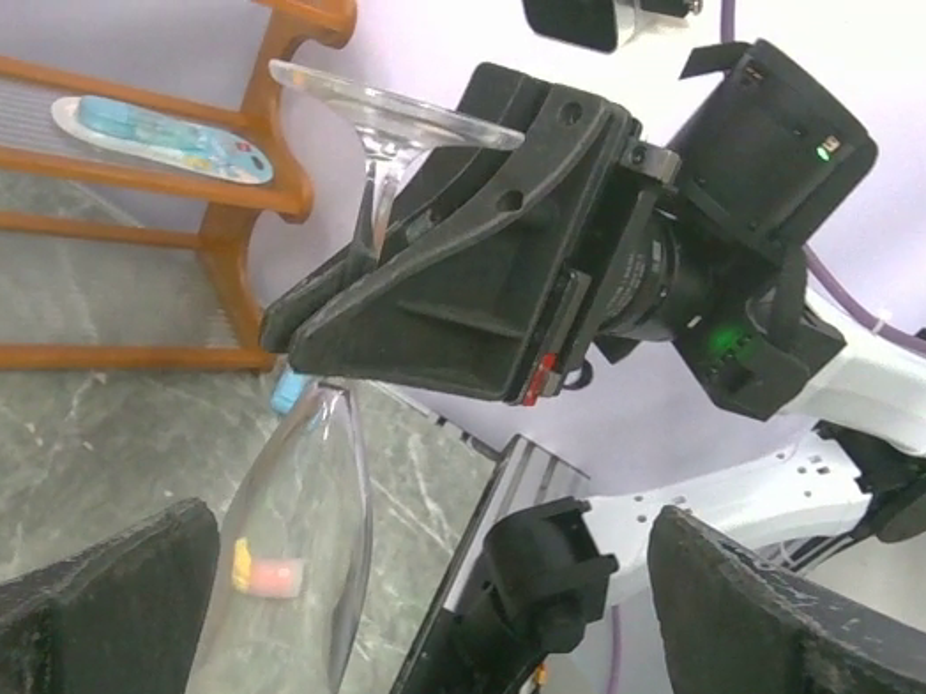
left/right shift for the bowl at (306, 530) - left 4.3cm
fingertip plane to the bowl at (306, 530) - 4.5cm
